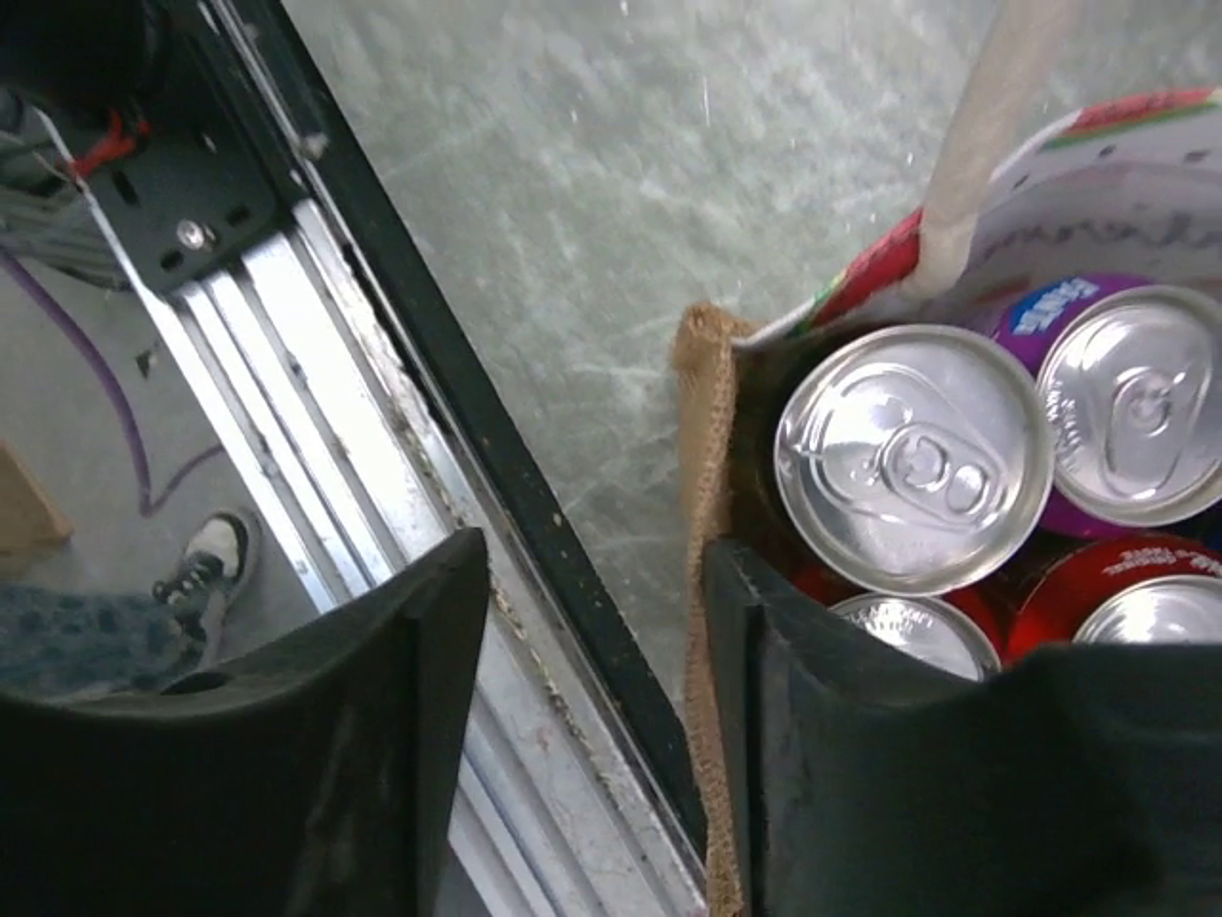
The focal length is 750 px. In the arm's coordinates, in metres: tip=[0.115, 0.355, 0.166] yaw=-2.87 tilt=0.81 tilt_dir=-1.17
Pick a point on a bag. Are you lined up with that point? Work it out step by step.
Bag: pixel (1114, 190)
Spot straight below the gripper: (672, 464)
Error right in the image ≈ 0.115 m
Error up in the image ≈ 0.078 m
Image right, in the arm's axes = (cos(yaw), sin(yaw)) = (cos(-2.87), sin(-2.87)) = (-0.963, -0.268)
Image up, in the arm's axes = (-sin(yaw), cos(yaw)) = (0.268, -0.963)
Move = error right × image right + error up × image up = 0.115 × (-0.963, -0.268) + 0.078 × (0.268, -0.963) = (-0.090, -0.106) m
Goal = tip + move = (0.115, 0.355) + (-0.090, -0.106) = (0.025, 0.249) m
Distance to move = √((-0.090)² + (-0.106)²) = 0.139 m
Lined up (within 0.02 m)? 0.139 ≥ 0.02, so no
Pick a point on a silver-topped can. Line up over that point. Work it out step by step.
Silver-topped can: pixel (913, 440)
Spot straight below the gripper: (672, 464)
Error right in the image ≈ 0.059 m
Error up in the image ≈ 0.020 m
Image right, in the arm's axes = (cos(yaw), sin(yaw)) = (cos(-2.87), sin(-2.87)) = (-0.963, -0.268)
Image up, in the arm's axes = (-sin(yaw), cos(yaw)) = (0.268, -0.963)
Move = error right × image right + error up × image up = 0.059 × (-0.963, -0.268) + 0.020 × (0.268, -0.963) = (-0.051, -0.035) m
Goal = tip + move = (0.115, 0.355) + (-0.051, -0.035) = (0.064, 0.320) m
Distance to move = √((-0.051)² + (-0.035)²) = 0.062 m
Lined up before moving (within 0.02 m)? 0.062 ≥ 0.02, so no
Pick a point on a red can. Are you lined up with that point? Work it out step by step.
Red can: pixel (1054, 591)
Spot straight below the gripper: (672, 464)
Error right in the image ≈ 0.104 m
Error up in the image ≈ -0.021 m
Image right, in the arm's axes = (cos(yaw), sin(yaw)) = (cos(-2.87), sin(-2.87)) = (-0.963, -0.268)
Image up, in the arm's axes = (-sin(yaw), cos(yaw)) = (0.268, -0.963)
Move = error right × image right + error up × image up = 0.104 × (-0.963, -0.268) + (-0.021) × (0.268, -0.963) = (-0.106, -0.008) m
Goal = tip + move = (0.115, 0.355) + (-0.106, -0.008) = (0.009, 0.347) m
Distance to move = √((-0.106)² + (-0.008)²) = 0.106 m
Lined up (within 0.02 m)? 0.106 ≥ 0.02, so no
